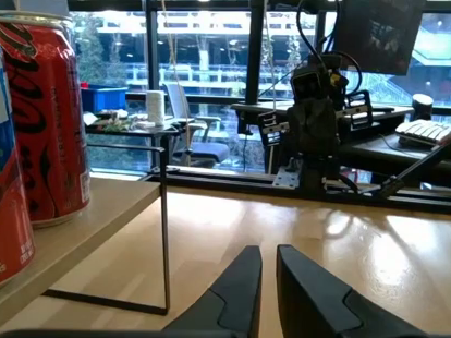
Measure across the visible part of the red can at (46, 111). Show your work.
Real size ≈ 11.7 cm
Edges: (25, 20), (71, 217)
Size in pixels = √((71 - 25)² + (217 - 20)²) = 202 px
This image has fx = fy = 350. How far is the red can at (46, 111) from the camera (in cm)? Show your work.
Depth = focal length · real size / size in pixels = 350 · 11.7 / 202 = 20.3 cm
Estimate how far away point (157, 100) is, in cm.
243.6
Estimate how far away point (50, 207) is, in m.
0.22
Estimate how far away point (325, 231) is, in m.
0.60
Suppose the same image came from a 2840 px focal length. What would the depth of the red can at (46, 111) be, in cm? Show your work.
Depth = focal length · real size / size in pixels = 2840 · 11.7 / 202 = 164.5 cm
